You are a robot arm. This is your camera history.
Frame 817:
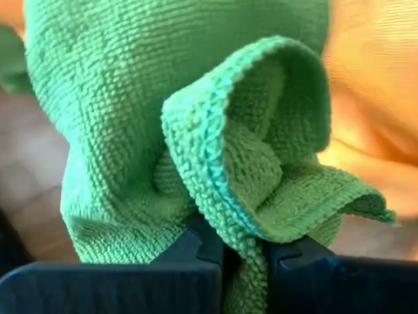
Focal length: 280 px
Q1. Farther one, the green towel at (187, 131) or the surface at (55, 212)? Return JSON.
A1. {"result": "surface at (55, 212)"}

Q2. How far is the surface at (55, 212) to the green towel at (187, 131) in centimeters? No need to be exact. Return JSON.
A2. {"result_cm": 27}

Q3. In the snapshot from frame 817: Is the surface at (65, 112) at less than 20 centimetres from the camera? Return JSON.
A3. {"result": true}

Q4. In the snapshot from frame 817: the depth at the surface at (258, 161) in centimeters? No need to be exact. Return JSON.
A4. {"result_cm": 8}

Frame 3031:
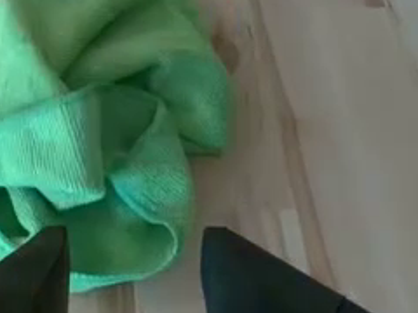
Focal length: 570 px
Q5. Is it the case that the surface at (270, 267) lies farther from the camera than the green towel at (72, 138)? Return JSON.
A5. {"result": false}

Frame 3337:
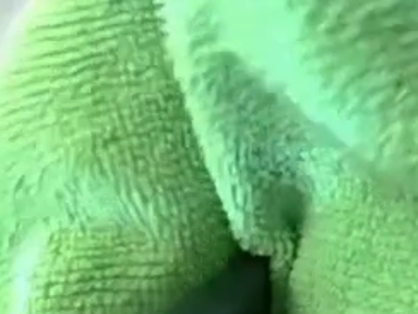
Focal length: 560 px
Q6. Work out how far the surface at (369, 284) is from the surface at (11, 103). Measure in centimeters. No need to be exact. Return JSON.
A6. {"result_cm": 7}

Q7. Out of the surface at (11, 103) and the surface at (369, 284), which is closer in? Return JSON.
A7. {"result": "surface at (369, 284)"}

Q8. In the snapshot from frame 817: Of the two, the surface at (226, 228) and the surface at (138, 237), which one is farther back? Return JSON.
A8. {"result": "surface at (138, 237)"}

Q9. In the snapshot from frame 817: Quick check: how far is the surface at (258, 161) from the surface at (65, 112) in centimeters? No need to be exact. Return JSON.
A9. {"result_cm": 6}

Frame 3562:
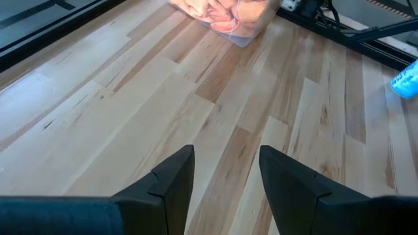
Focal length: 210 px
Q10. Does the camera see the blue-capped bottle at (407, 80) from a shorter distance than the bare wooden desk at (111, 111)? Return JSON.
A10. {"result": false}

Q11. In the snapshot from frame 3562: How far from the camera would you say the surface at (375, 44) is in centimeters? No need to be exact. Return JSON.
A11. {"result_cm": 55}

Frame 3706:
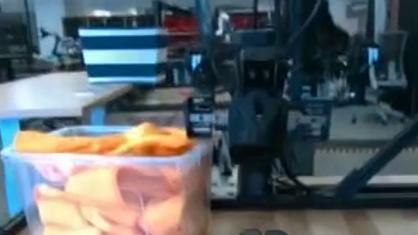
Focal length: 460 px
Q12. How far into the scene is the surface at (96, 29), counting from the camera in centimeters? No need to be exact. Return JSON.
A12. {"result_cm": 225}

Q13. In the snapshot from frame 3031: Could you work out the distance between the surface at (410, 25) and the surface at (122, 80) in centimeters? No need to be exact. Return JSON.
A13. {"result_cm": 20}

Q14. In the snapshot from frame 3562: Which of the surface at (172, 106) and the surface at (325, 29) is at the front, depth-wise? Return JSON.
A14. {"result": "surface at (172, 106)"}

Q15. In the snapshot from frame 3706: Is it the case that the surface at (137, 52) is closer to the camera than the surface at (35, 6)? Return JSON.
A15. {"result": true}

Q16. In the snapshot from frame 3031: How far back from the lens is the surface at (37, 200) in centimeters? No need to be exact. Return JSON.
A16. {"result_cm": 27}

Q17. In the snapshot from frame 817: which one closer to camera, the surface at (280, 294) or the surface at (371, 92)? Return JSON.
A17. {"result": "surface at (280, 294)"}

